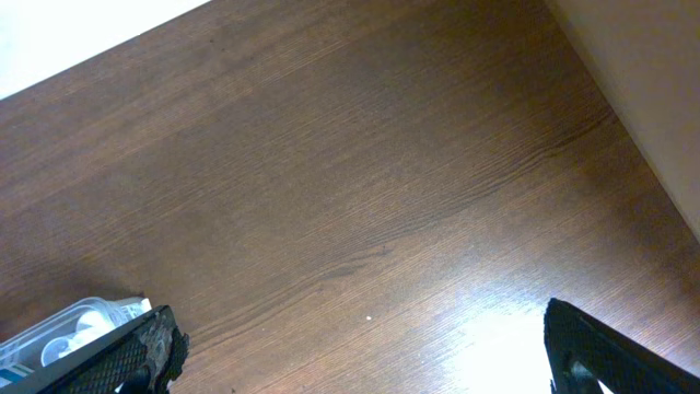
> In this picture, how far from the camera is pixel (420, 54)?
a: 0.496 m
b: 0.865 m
a: 0.496 m
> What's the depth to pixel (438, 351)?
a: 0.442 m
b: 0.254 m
a: 0.442 m
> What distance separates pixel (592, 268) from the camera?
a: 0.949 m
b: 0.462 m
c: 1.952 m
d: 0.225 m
b: 0.462 m
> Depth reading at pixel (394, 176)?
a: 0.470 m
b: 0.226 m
a: 0.470 m
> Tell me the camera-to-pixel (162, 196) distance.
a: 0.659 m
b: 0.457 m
b: 0.457 m
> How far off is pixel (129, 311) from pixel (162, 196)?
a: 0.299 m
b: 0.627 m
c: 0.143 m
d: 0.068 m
c: 0.143 m
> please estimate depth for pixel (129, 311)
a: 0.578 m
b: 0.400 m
b: 0.400 m
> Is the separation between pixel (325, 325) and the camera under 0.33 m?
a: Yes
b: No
b: No
